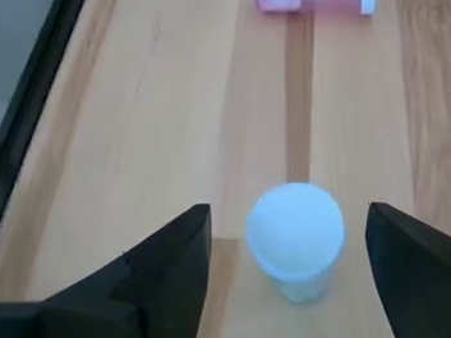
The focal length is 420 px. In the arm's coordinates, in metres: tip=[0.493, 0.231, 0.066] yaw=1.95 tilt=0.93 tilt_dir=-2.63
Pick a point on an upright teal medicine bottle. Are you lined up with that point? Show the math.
Upright teal medicine bottle: at (294, 237)
Where the gripper would land, going straight down: (294, 231)
Offset right in the image ≈ 0.000 m
Offset up in the image ≈ -0.001 m
Image right, in the arm's axes = (cos(yaw), sin(yaw)) = (cos(1.95), sin(1.95)) = (-0.370, 0.929)
Image up, in the arm's axes = (-sin(yaw), cos(yaw)) = (-0.929, -0.370)
Move = offset right · image right + offset up · image up = 0.000 · (-0.370, 0.929) + (-0.001) · (-0.929, -0.370) = (0.001, 0.000) m
Target = tip + move = (0.493, 0.231) + (0.001, 0.000) = (0.494, 0.231) m
Length of the move = √(0.001² + 0.000²) = 0.001 m
Lined up (within 0.02 m)? 0.001 < 0.02, so yes
